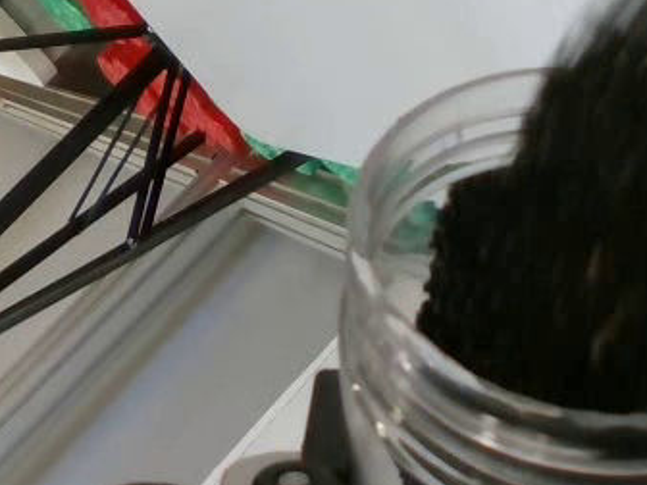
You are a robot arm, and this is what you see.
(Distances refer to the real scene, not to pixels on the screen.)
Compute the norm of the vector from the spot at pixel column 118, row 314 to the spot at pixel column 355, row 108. Approximately 57.5 centimetres
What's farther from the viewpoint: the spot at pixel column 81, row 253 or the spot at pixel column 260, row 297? The spot at pixel column 81, row 253
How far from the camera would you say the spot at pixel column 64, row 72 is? Approximately 181.9 centimetres
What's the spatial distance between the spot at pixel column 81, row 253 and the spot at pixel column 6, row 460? Approximately 34.9 centimetres
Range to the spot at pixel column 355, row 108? Approximately 69.2 centimetres
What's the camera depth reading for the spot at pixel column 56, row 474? Approximately 112.3 centimetres
